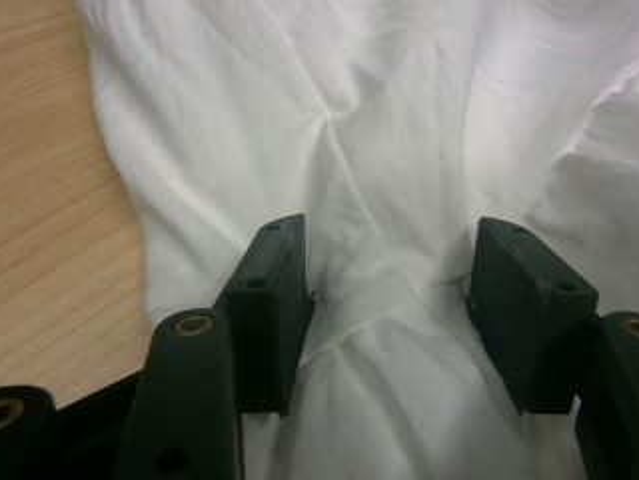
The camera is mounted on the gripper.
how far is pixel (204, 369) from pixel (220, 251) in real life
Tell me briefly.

Straight line: 4.6cm.

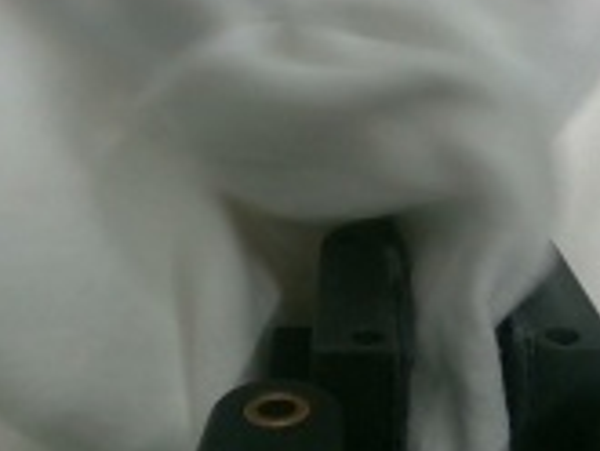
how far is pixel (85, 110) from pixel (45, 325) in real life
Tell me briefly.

Straight line: 3.5cm.

